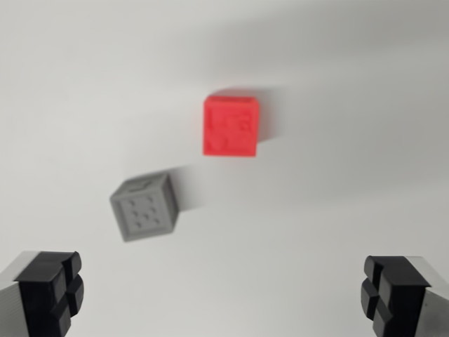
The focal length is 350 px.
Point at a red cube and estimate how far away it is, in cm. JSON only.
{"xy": [231, 117], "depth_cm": 34.7}
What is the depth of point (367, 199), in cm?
42.1
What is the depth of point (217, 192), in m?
0.42
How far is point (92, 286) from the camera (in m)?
0.46
